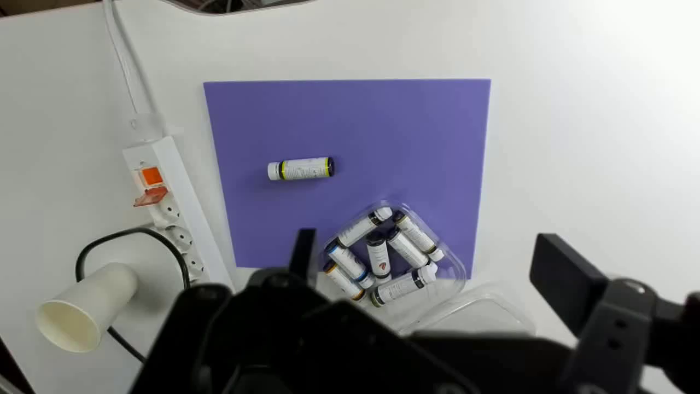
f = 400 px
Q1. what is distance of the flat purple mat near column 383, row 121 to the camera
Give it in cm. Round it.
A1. 46 cm

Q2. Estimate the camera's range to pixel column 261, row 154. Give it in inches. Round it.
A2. 20 in

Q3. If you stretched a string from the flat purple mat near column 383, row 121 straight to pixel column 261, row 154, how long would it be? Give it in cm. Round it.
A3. 16 cm

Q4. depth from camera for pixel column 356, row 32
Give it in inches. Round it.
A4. 17 in

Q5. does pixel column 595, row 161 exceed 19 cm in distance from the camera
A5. yes

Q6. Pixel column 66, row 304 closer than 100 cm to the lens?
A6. yes

